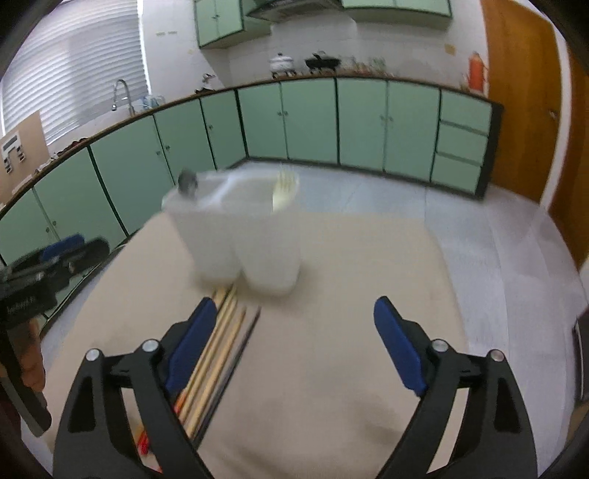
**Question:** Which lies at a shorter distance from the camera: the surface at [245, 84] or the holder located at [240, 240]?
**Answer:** Closer: the holder located at [240, 240]

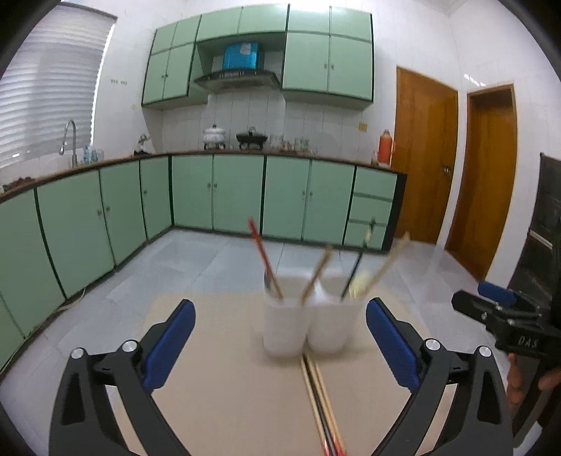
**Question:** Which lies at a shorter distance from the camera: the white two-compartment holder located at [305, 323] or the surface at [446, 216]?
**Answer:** Closer: the white two-compartment holder located at [305, 323]

